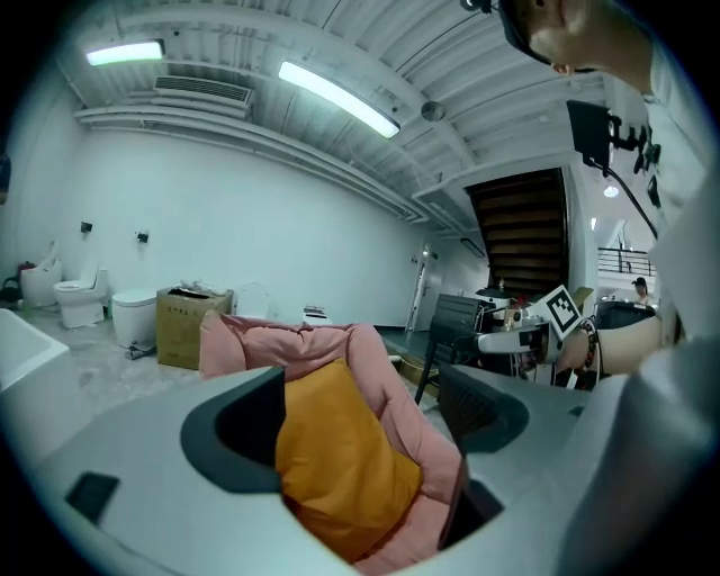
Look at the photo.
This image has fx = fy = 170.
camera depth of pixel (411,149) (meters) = 1.80
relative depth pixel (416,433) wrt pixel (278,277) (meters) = -1.69
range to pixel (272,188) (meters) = 1.94
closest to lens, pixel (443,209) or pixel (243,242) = pixel (243,242)
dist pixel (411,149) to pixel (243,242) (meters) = 2.44
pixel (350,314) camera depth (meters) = 2.75
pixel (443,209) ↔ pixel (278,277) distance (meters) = 2.82
